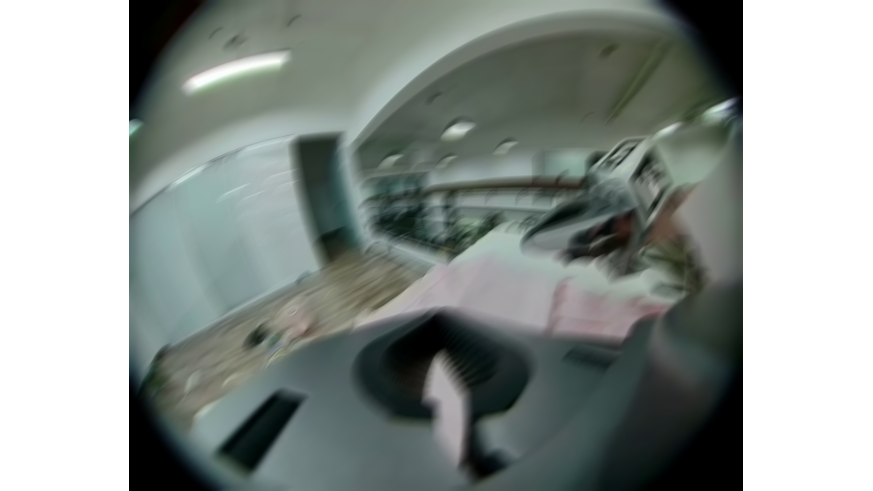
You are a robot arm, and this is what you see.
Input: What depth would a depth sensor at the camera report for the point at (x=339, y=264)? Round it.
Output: 2.3m
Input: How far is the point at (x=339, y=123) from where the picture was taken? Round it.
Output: 1.9m
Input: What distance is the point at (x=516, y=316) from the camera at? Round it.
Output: 0.2m
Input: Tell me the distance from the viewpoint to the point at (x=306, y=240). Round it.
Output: 1.9m
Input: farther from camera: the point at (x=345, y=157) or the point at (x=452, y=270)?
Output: the point at (x=345, y=157)
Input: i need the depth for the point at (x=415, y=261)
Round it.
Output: 1.9m
